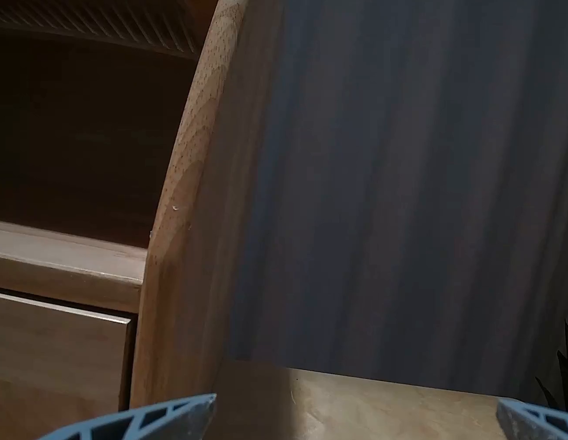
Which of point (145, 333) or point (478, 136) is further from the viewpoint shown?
point (478, 136)

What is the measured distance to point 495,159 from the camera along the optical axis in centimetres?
106.0

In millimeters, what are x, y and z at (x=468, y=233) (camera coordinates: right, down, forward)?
(482, 24, 1072)

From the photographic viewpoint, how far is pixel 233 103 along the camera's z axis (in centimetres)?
22.7

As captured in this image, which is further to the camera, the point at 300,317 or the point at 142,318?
the point at 300,317

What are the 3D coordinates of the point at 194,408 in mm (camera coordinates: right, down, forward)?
(-22, 44, 99)

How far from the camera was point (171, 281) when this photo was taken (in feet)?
0.572

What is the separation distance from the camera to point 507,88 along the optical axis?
41.40 inches

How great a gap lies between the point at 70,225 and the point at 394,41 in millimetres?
995

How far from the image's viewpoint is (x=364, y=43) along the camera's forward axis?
1.062 meters

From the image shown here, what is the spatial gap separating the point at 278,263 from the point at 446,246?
1.455 feet

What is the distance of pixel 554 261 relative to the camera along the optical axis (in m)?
1.072

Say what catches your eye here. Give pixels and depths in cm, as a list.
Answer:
- wooden cabinet (190, 216): 17.8 cm

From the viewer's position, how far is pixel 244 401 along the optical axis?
1.391 feet

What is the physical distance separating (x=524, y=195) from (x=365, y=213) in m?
0.442

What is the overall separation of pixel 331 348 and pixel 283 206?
1.286 feet

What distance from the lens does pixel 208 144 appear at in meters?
0.186

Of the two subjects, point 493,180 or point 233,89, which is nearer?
point 233,89
